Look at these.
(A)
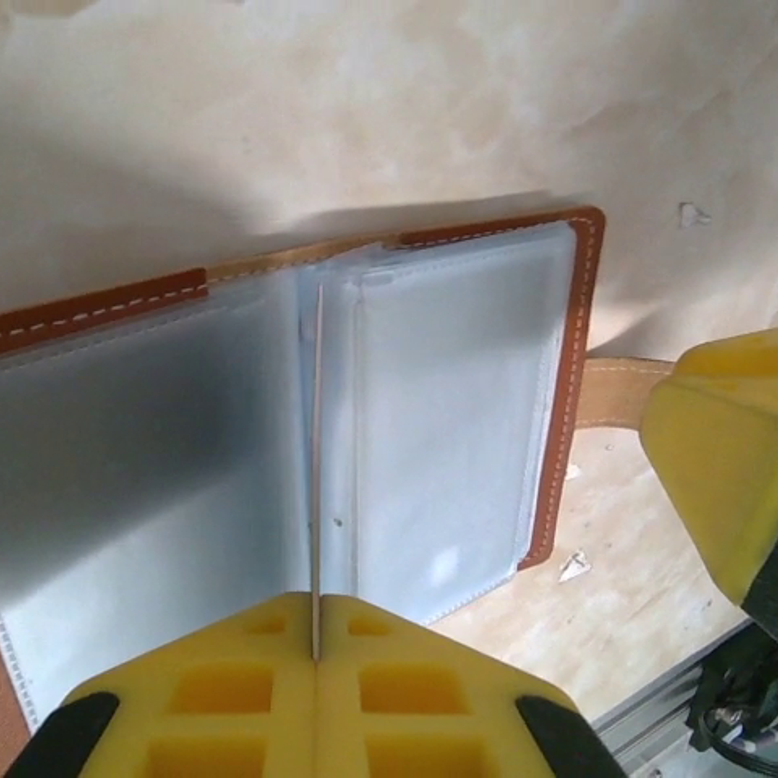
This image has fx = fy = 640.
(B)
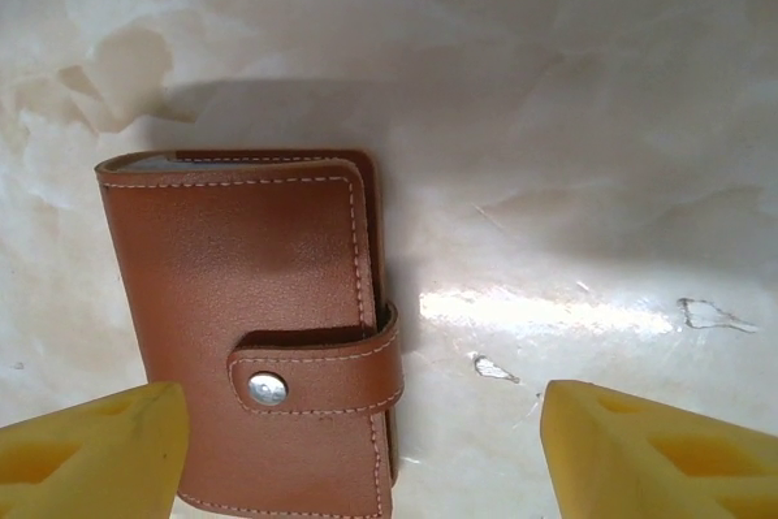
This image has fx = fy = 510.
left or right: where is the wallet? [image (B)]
left
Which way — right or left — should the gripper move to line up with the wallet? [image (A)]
left
